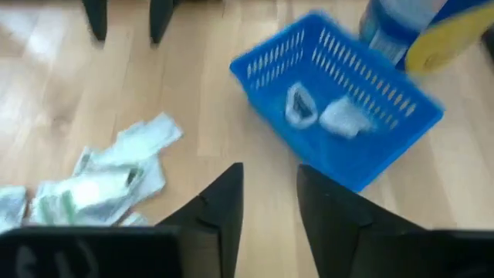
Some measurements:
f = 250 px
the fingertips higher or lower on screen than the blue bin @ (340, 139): lower
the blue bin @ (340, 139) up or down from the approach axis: down
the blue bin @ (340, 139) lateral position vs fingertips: 8.4cm right
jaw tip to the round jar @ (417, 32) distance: 21.7cm
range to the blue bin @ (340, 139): 25.8cm
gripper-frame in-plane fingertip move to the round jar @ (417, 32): 14.3cm right / 6.8cm up
